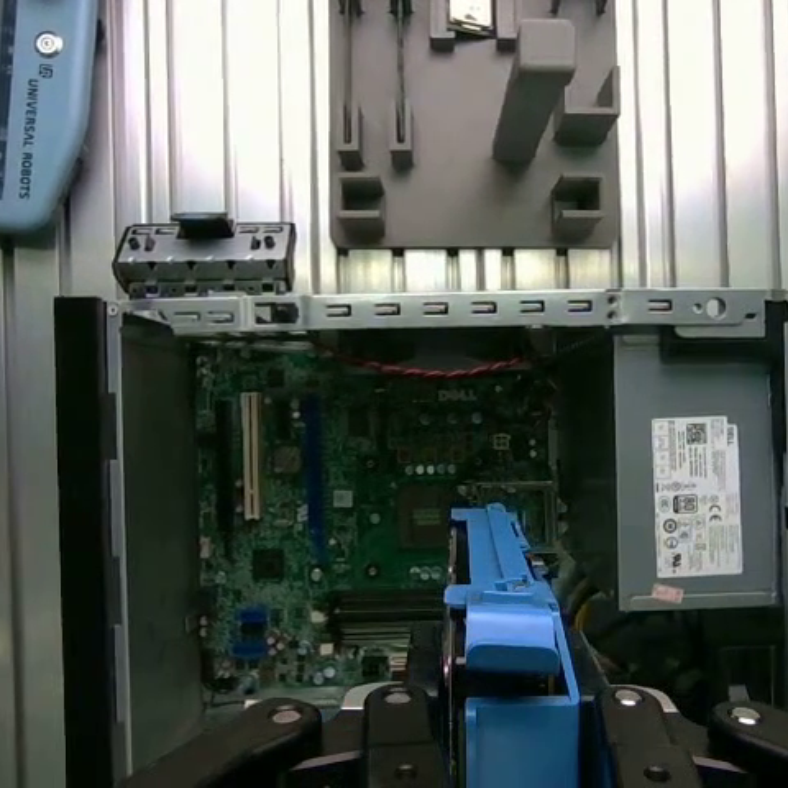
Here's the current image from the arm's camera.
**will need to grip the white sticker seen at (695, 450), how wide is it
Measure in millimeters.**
41 millimeters

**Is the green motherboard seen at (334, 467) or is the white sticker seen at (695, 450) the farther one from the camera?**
the green motherboard

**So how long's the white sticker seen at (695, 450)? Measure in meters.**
0.077 meters

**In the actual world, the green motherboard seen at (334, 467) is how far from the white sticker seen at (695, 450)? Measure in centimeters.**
24.3 centimeters

